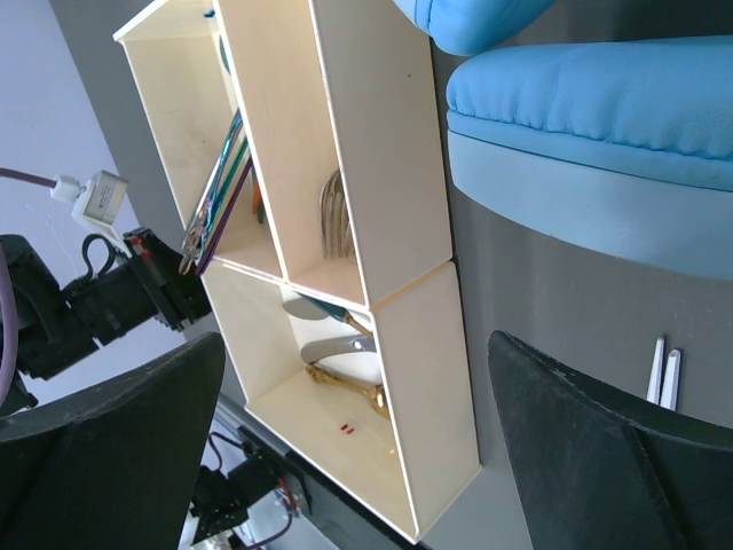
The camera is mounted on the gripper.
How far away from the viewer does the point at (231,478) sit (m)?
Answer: 0.675 meters
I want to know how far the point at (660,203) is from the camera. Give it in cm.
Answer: 9.1 centimeters
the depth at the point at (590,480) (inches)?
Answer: 3.3 inches
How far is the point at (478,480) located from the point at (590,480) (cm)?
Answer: 27.8 centimeters
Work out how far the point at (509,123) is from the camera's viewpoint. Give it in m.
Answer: 0.116 meters
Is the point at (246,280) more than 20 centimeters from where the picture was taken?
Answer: yes
